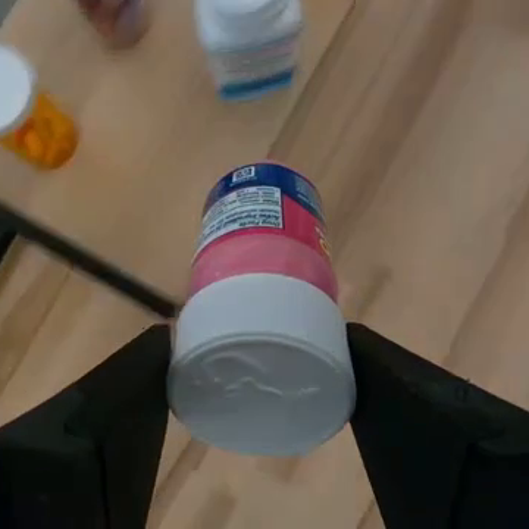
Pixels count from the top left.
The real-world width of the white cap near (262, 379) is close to 0.033 metres.
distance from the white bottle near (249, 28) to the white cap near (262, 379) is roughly 0.180 metres
